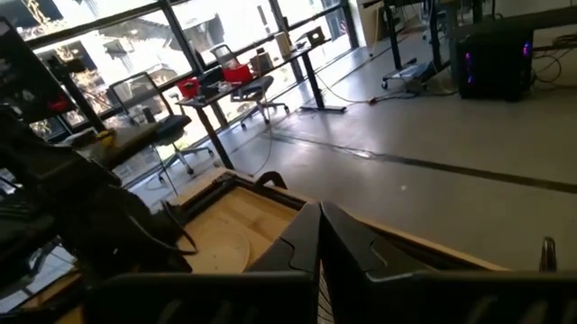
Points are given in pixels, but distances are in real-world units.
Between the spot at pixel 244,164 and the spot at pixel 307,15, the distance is 3.04 m.
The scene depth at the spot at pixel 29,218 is 1.01 m.
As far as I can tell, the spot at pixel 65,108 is 1.07 m from the camera.
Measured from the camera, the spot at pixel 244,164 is 3.09 m away.
